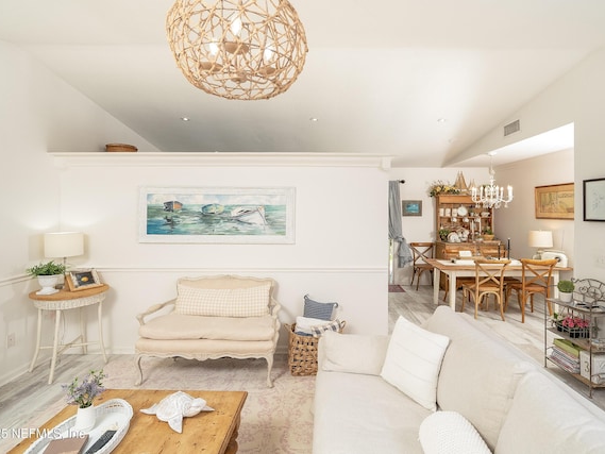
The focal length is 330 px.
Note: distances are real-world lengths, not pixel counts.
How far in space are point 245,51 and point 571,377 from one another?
369cm

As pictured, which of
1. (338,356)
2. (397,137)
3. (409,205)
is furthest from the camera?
(409,205)

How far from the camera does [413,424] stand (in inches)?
60.7

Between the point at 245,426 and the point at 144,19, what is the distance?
3.09 meters

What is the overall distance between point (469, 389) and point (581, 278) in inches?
91.9

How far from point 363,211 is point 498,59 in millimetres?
1936

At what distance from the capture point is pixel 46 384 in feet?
9.23

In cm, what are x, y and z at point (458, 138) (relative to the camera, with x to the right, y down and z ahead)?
(245, -139, 511)

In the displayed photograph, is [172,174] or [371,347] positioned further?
[172,174]

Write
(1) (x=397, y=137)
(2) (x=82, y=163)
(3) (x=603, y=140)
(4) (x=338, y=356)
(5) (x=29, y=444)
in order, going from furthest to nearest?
(1) (x=397, y=137), (2) (x=82, y=163), (3) (x=603, y=140), (4) (x=338, y=356), (5) (x=29, y=444)

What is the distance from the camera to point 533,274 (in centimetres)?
463

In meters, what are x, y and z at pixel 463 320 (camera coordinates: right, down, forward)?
(0.96, 0.56, 1.94)

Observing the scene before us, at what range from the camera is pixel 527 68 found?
3233 mm

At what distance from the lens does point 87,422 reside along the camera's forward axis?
1513 mm

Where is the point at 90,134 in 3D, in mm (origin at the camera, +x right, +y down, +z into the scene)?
(-2475, -1084, 3905)

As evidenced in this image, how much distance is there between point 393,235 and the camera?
658cm

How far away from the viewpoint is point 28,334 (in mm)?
3086

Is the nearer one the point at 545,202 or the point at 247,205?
the point at 247,205

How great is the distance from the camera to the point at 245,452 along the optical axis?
77.1 inches

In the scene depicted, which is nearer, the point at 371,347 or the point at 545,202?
the point at 371,347

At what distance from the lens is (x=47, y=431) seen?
1.51 meters

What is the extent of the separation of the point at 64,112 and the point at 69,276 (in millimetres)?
1754

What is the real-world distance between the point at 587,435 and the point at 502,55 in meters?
3.28
